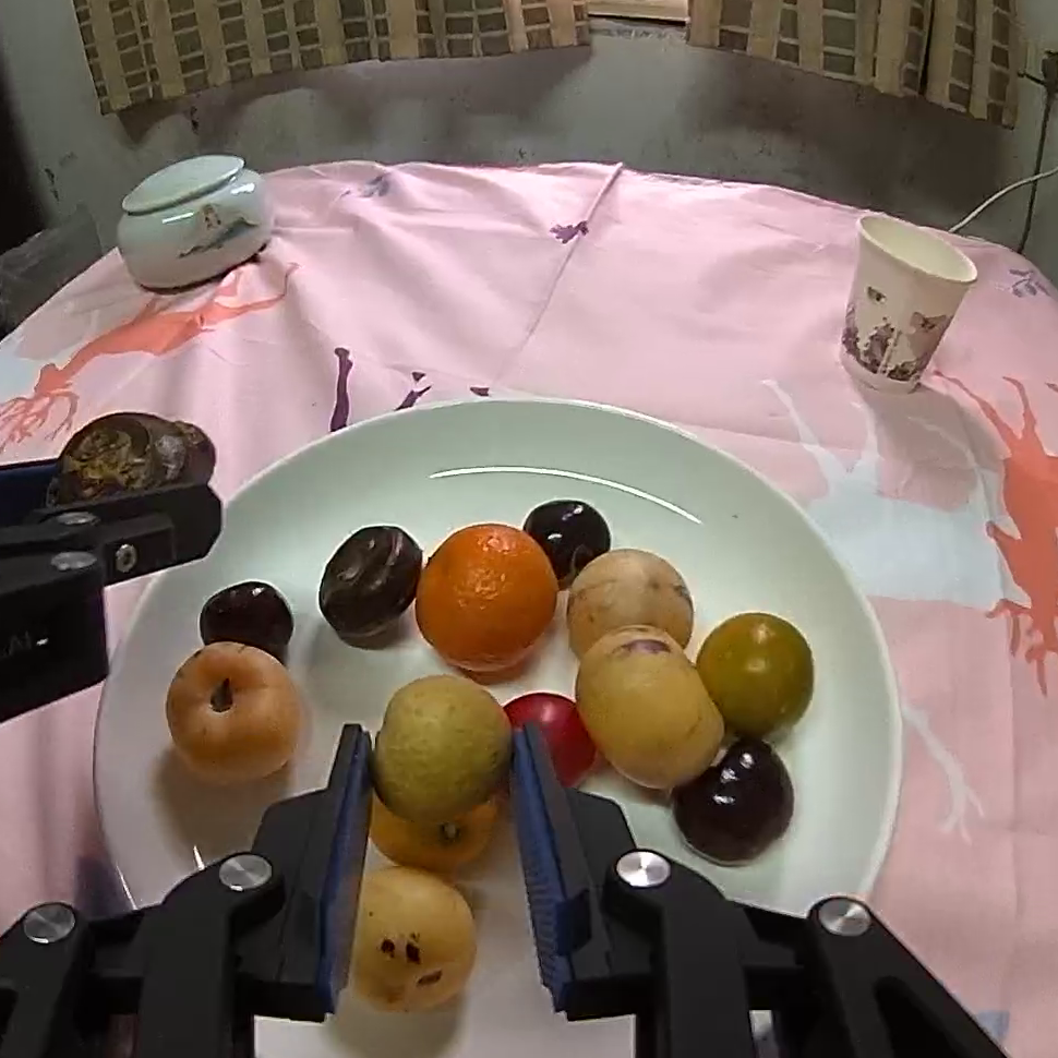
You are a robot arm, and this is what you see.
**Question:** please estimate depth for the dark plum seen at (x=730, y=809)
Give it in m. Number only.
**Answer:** 0.162

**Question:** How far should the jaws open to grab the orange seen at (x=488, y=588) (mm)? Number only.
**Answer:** 42

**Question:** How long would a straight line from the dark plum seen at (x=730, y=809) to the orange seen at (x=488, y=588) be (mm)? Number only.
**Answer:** 95

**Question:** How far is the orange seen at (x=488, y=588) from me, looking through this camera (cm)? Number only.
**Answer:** 19.9

